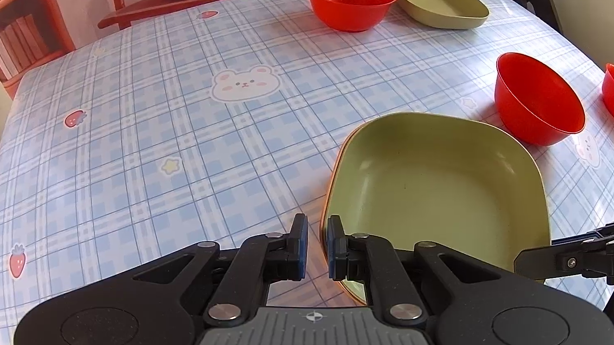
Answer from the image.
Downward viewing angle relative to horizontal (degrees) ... 57
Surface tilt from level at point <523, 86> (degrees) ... 63
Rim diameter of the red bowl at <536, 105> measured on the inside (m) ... 0.110
